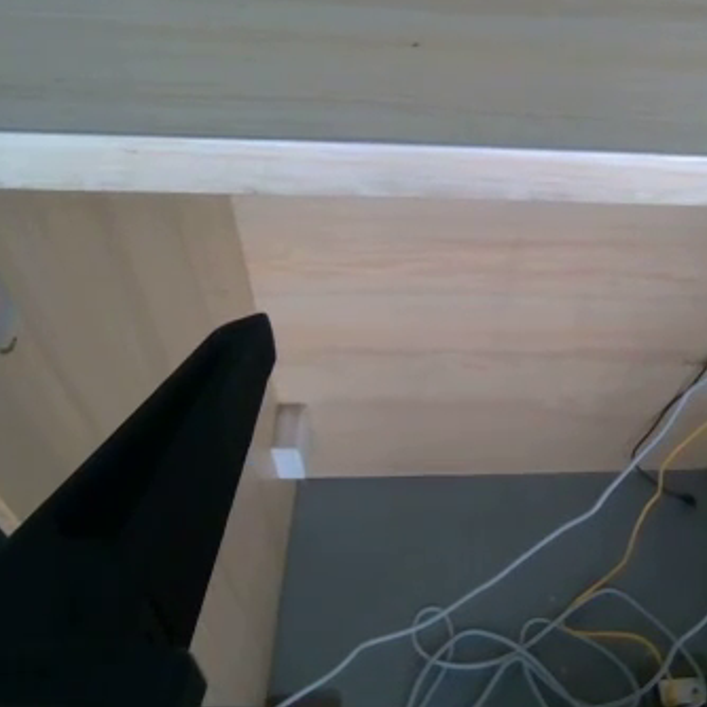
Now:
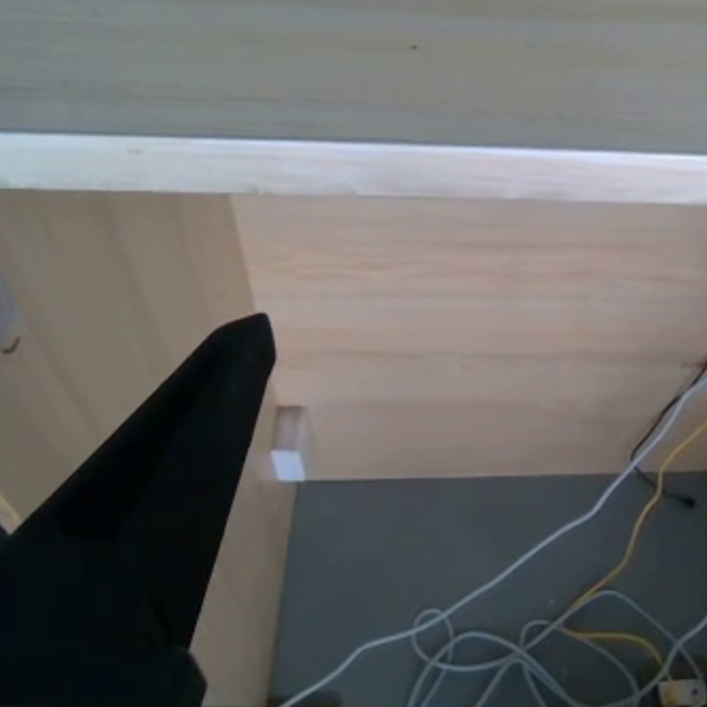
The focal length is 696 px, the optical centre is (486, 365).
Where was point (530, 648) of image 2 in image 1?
[530, 646]
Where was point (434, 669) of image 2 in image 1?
[435, 668]
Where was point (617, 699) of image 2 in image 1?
[617, 698]
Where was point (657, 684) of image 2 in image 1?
[657, 683]
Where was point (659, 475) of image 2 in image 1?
[660, 473]
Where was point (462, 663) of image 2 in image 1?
[462, 661]
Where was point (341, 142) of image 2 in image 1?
[341, 143]
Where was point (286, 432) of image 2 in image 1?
[287, 430]
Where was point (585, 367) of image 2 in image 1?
[586, 365]
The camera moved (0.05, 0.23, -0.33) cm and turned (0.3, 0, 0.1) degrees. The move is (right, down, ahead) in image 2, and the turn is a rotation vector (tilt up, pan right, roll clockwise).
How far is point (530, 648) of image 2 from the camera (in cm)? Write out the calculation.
In image 1: (530, 646)
Lens distortion: small
Corrected for the turn = (530, 646) rotated by (-0.3, 0, -0.1) degrees = (531, 650)
Disparity in y = 650 - 648 = 2 px, too small to triangulate
Depth by eye ≈ 104.6 cm
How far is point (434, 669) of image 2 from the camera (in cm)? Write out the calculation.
In image 1: (435, 668)
Lens distortion: small
Corrected for the turn = (435, 668) rotated by (-0.3, 0, -0.1) degrees = (435, 672)
Disparity in y = 672 - 669 = 3 px, too small to triangulate
Depth by eye ≈ 101.9 cm
